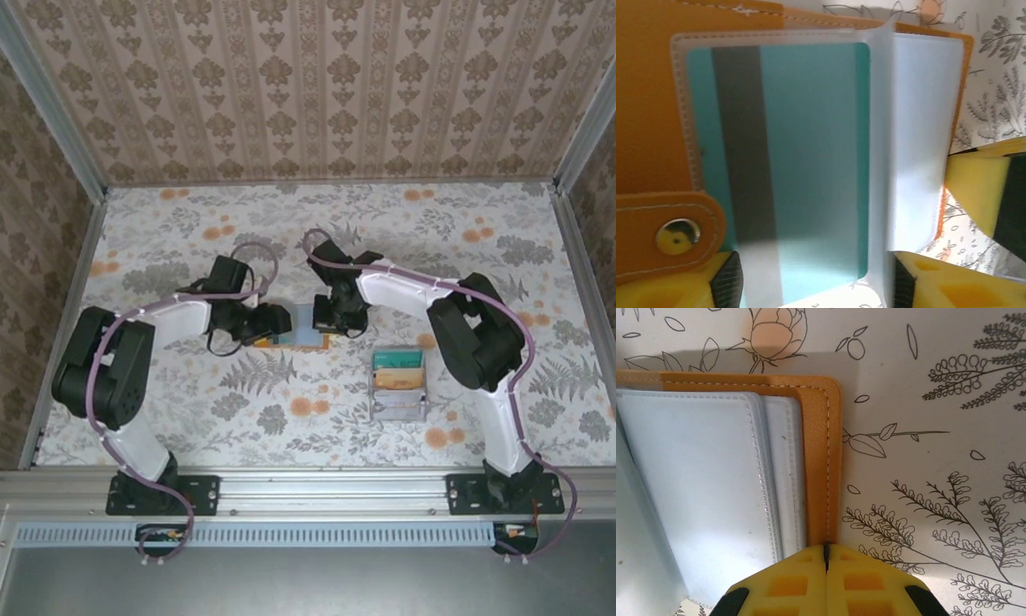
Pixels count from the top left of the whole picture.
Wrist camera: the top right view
The camera depth at the teal card at pixel <812, 161> is 0.102 m.
The camera depth at the spot at <999, 254> is 0.235 m.
The camera depth at the spot at <883, 14> is 0.119 m.
The camera depth at the spot at <668, 20> is 0.071 m.
The camera depth at the spot at <1022, 294> is 0.066 m.
The camera depth at the spot at <724, 189> is 0.086 m.
